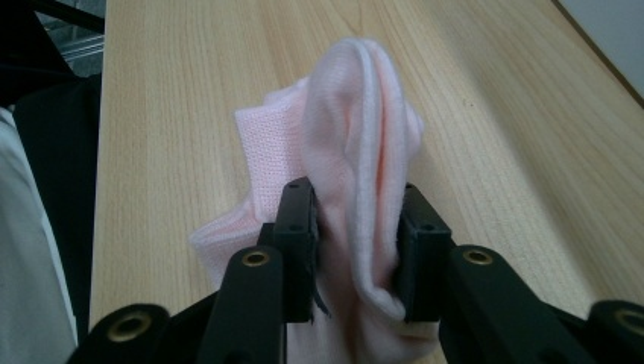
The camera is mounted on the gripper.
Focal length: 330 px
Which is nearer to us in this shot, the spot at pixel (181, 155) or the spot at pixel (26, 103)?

the spot at pixel (181, 155)

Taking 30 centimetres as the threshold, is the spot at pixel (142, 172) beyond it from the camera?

no

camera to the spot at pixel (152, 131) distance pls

14.1 centimetres

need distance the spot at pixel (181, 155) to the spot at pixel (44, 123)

13.2 centimetres

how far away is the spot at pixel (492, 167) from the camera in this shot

11.7 centimetres

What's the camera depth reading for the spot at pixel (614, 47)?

12.4 centimetres

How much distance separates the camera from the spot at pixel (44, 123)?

20.0 centimetres

